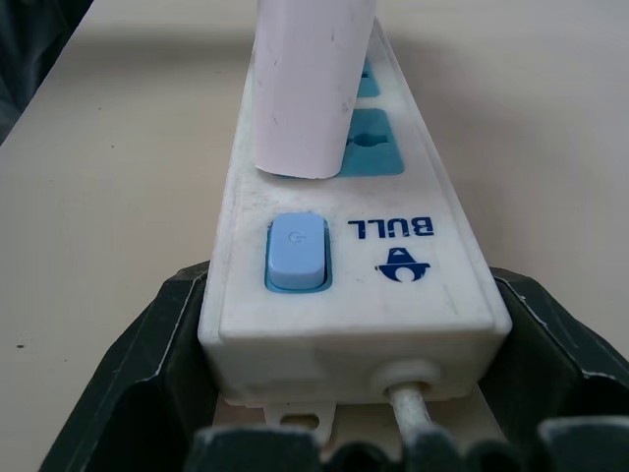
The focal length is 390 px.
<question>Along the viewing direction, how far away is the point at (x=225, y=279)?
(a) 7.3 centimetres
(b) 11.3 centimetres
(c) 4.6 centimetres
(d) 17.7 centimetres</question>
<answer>(a) 7.3 centimetres</answer>
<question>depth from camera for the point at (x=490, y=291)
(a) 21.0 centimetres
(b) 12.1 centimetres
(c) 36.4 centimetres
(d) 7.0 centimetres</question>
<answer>(d) 7.0 centimetres</answer>
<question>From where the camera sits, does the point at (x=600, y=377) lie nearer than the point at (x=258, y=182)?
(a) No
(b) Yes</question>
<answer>(b) Yes</answer>
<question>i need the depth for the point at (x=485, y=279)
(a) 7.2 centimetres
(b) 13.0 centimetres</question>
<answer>(a) 7.2 centimetres</answer>
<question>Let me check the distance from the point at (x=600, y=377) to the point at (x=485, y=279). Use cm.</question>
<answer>2.2 centimetres</answer>
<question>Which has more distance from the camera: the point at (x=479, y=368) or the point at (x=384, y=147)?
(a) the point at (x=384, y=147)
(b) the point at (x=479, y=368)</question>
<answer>(a) the point at (x=384, y=147)</answer>
